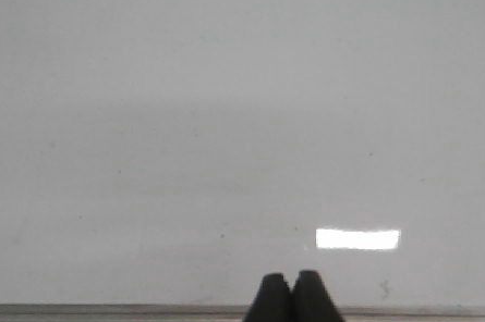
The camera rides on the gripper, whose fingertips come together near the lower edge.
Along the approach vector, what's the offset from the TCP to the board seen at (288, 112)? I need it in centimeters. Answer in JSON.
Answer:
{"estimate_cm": 6.5}
